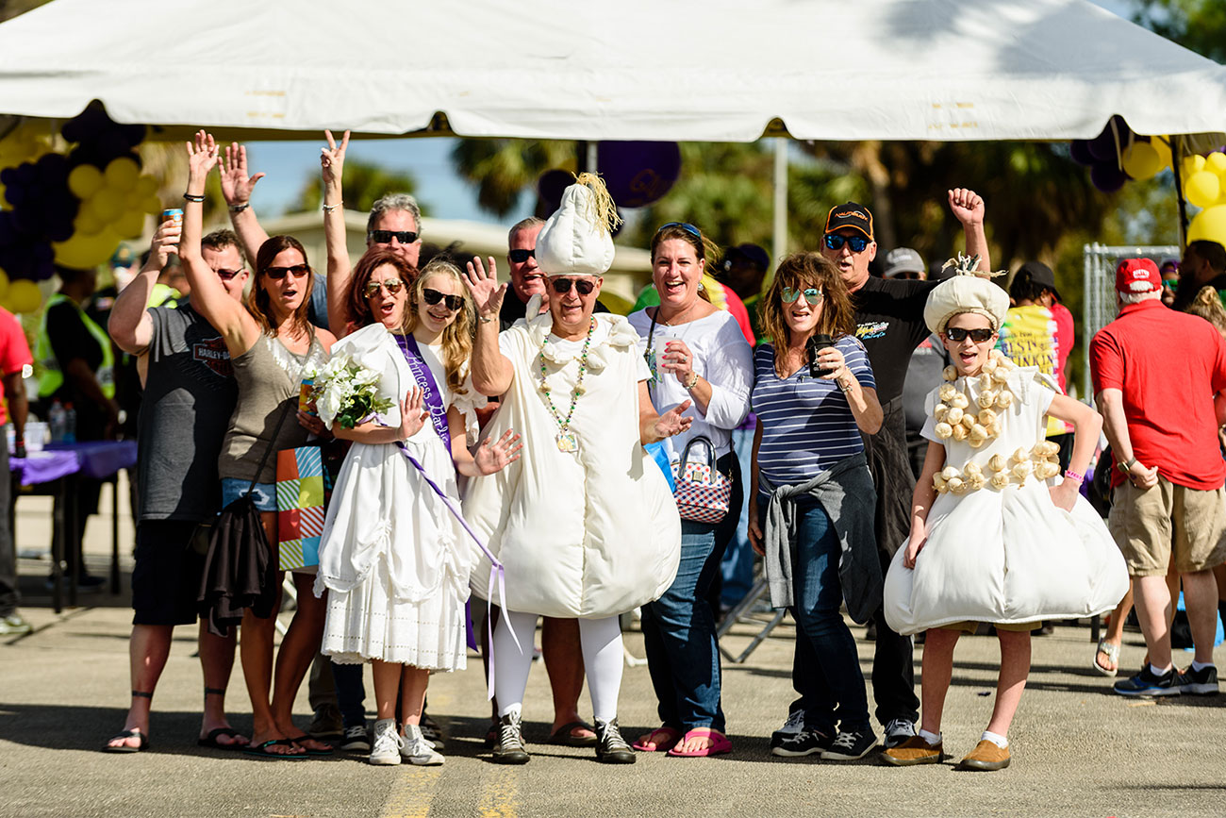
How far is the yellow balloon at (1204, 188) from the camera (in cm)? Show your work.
Opposite edges: (1204, 169), (1203, 208)
Physical size ≈ 21.8 cm
Size in pixels = √((1204 − 1203)² + (208 − 169)²) = 39 px
Focal length ≈ 2910 px
Distance = focal length × physical size / size in pixels = 2910 × 21.8 / 39 = 1626.6 cm
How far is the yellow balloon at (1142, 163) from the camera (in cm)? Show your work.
Opposite edges: (1122, 164), (1160, 164)
Physical size ≈ 22.2 cm
Size in pixels = 1160 − 1122 = 38 px
Distance = focal length × physical size / size in pixels = 2910 × 22.2 / 38 = 1700.1 cm
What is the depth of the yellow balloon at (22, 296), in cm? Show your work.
Opposite edges: (3, 302), (41, 302)
Physical size ≈ 26.3 cm
Size in pixels = 41 − 3 = 38 px
Distance = focal length × physical size / size in pixels = 2910 × 26.3 / 38 = 2014.0 cm
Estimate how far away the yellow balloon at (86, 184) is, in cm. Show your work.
Opposite edges: (97, 168), (72, 193)
Physical size ≈ 23.9 cm
Size in pixels = √((97 − 72)² + (193 − 168)²) = 35 px
Distance = focal length × physical size / size in pixels = 2910 × 23.9 / 35 = 1987.1 cm
